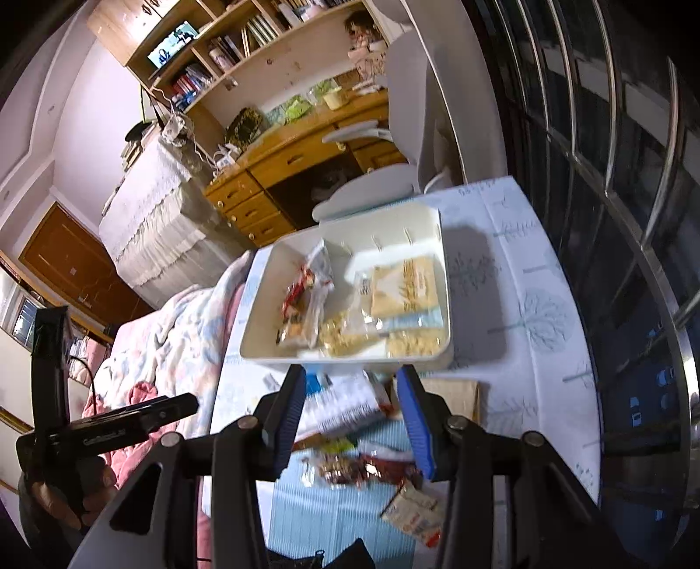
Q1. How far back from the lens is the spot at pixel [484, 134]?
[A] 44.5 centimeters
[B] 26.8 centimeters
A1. [A]

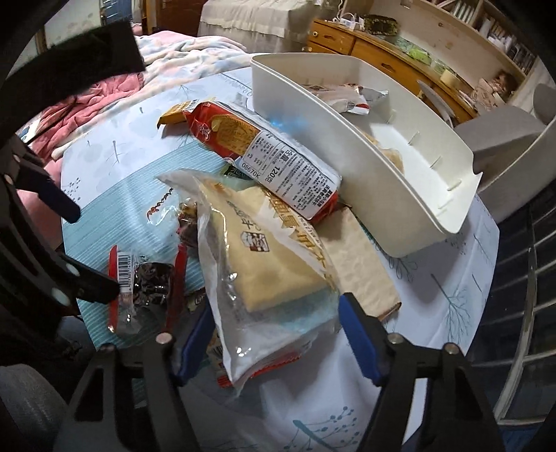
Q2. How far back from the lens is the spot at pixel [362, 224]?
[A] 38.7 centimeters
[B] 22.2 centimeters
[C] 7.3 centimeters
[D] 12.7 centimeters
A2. [B]

